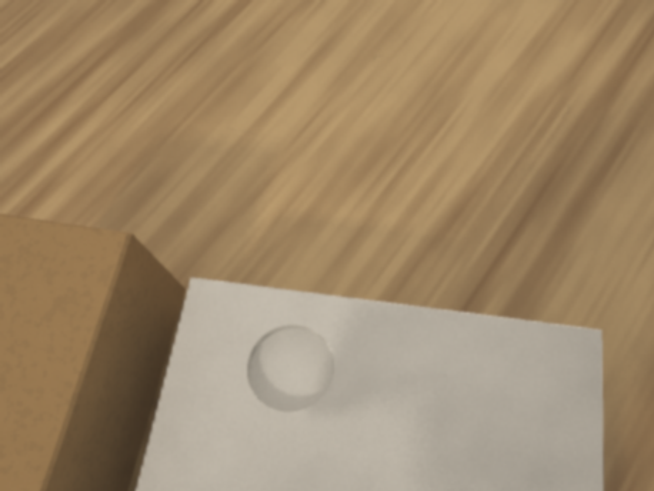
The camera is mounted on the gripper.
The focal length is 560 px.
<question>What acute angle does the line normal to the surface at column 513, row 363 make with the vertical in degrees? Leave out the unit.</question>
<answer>0</answer>
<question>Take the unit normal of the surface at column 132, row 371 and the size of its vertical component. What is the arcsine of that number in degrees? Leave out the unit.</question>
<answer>0</answer>
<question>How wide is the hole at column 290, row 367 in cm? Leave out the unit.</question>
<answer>2</answer>
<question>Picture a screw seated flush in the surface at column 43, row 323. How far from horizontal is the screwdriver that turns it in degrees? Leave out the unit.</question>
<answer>90</answer>
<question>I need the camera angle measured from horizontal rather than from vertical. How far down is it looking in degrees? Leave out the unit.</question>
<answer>67</answer>
